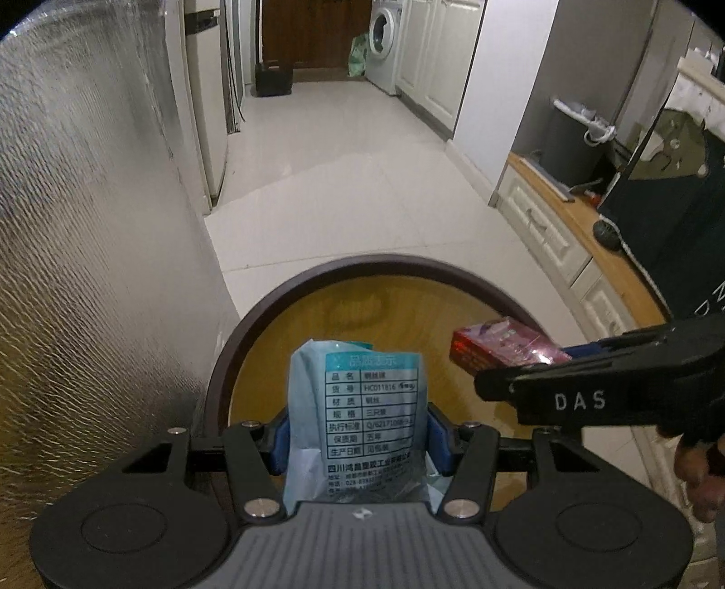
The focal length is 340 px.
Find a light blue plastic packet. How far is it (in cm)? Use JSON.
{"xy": [356, 401], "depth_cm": 11.0}
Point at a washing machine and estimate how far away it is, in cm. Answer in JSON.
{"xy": [384, 58], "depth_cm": 183.4}
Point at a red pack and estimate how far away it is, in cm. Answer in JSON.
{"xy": [502, 342], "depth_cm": 18.8}
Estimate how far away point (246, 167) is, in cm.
125.0
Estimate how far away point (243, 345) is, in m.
0.210
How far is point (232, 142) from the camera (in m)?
1.388
